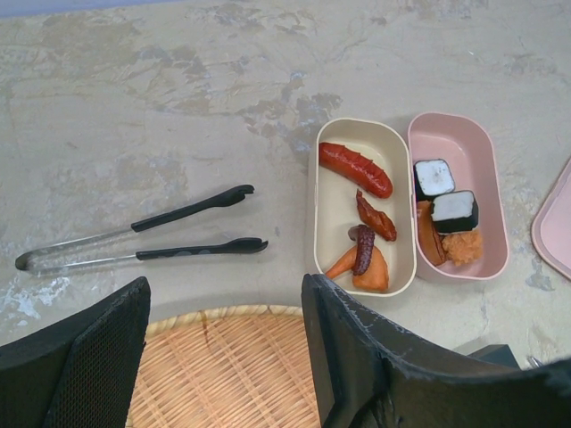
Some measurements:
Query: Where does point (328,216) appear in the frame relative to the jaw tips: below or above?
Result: Above.
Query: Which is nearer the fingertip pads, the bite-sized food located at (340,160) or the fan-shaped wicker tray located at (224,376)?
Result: The fan-shaped wicker tray.
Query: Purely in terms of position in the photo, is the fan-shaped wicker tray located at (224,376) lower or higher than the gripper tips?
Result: Lower.
